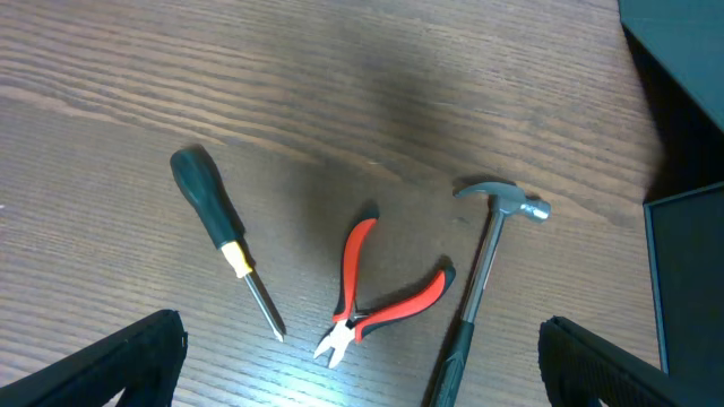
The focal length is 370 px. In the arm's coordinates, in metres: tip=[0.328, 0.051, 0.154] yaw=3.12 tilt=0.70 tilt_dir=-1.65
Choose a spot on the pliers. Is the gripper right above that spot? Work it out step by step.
Pliers: pixel (353, 326)
Going straight down, the gripper lands at: (350, 309)
Gap right in the image ≈ 0.002 m
Gap up in the image ≈ -0.011 m
Image right, in the arm's axes = (cos(yaw), sin(yaw)) = (cos(3.12), sin(3.12)) = (-1.000, 0.022)
Image up, in the arm's axes = (-sin(yaw), cos(yaw)) = (-0.022, -1.000)
Move = gap right * image right + gap up * image up = 0.002 * (-1.000, 0.022) + (-0.011) * (-0.022, -1.000) = (-0.002, 0.011) m
Target = tip + move = (0.328, 0.051) + (-0.002, 0.011) = (0.326, 0.062) m
Length of the move = sqrt((-0.002)^2 + 0.011^2) = 0.011 m
Lined up (within 0.02 m)? 0.011 < 0.02, so yes
